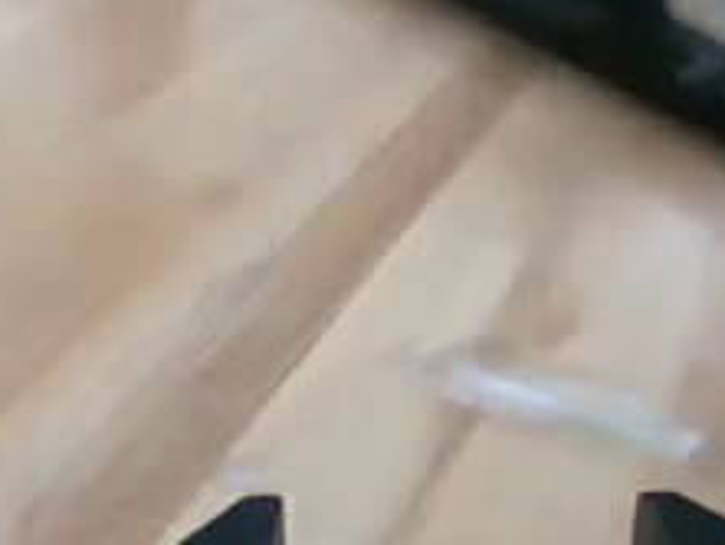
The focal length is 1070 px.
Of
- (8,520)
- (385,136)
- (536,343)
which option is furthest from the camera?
(385,136)

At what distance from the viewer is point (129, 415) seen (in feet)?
0.812

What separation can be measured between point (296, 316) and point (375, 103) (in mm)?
118

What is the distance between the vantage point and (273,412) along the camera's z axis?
0.860 ft

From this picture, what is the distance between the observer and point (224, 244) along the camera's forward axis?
0.302 metres

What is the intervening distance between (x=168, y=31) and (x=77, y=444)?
0.183m

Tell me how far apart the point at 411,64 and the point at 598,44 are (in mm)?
78

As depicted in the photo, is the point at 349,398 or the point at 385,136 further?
the point at 385,136

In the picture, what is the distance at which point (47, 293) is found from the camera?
268 millimetres

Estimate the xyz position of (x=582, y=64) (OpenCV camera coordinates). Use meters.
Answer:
(0.088, -0.083, 0.437)

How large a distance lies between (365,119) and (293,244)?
7.8 cm

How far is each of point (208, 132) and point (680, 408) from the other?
16.7cm

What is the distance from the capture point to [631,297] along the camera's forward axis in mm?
343

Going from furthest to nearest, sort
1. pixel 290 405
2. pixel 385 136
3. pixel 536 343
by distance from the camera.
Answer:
1. pixel 385 136
2. pixel 536 343
3. pixel 290 405

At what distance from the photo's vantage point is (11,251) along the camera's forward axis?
27.5cm

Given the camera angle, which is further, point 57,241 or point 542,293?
point 542,293

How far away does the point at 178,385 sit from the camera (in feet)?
0.850

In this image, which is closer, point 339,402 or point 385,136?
point 339,402

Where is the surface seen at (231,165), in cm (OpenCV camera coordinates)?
(-4.0, -3.2, 33.0)

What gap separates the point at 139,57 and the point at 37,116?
0.051 metres

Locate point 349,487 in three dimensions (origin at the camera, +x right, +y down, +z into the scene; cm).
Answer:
(-0.3, 5.2, 25.2)

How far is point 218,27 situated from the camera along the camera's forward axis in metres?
0.386

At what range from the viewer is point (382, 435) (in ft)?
0.877
